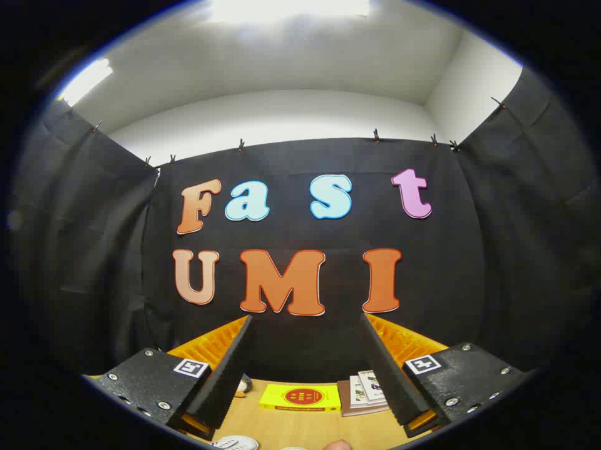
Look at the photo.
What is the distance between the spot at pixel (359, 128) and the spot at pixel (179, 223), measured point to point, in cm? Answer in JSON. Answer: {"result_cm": 184.3}
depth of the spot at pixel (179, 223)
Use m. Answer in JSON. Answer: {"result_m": 1.049}
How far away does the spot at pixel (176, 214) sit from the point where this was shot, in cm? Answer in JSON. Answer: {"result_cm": 107.9}
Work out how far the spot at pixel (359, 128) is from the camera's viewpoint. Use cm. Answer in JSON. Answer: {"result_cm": 179.2}
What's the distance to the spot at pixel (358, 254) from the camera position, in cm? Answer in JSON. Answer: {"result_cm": 79.5}
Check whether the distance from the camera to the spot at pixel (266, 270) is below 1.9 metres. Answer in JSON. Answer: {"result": true}
